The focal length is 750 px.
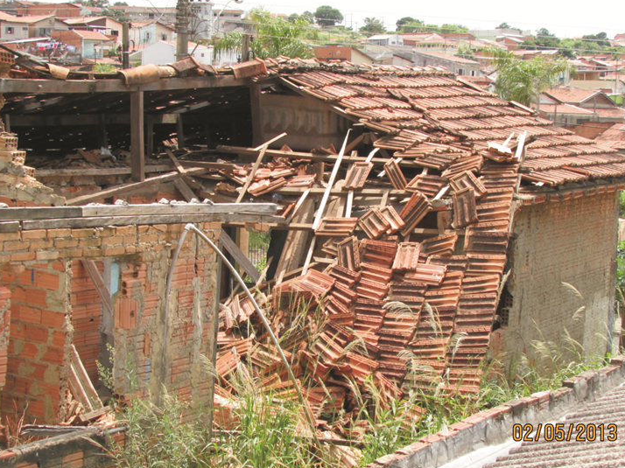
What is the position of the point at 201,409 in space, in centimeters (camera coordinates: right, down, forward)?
(-114, 181, 769)

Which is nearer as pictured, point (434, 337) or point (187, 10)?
point (434, 337)

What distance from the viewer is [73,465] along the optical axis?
678cm

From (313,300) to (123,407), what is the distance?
3.28 m

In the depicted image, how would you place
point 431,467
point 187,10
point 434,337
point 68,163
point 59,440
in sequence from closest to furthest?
point 431,467
point 59,440
point 434,337
point 68,163
point 187,10

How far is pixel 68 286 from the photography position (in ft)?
23.9

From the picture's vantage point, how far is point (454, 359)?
965cm

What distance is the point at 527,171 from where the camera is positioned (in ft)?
38.3

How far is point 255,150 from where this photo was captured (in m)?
13.5

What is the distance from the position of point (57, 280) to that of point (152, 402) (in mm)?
1558

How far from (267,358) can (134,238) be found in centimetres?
285

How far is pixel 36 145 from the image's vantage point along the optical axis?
531 inches

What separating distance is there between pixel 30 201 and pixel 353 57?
1577 inches

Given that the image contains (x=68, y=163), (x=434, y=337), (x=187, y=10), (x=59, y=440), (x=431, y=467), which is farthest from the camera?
(x=187, y=10)

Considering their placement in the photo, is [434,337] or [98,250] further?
[434,337]

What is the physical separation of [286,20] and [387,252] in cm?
2500

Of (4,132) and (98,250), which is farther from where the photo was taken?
(4,132)

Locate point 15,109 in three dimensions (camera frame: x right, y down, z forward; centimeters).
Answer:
(-477, -199, 1209)

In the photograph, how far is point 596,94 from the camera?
49733mm

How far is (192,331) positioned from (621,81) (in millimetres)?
64073

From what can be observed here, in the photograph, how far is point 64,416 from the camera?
7.44 meters

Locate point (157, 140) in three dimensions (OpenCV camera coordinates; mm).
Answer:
(-3245, -1956, 15724)

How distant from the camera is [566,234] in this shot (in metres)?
12.9
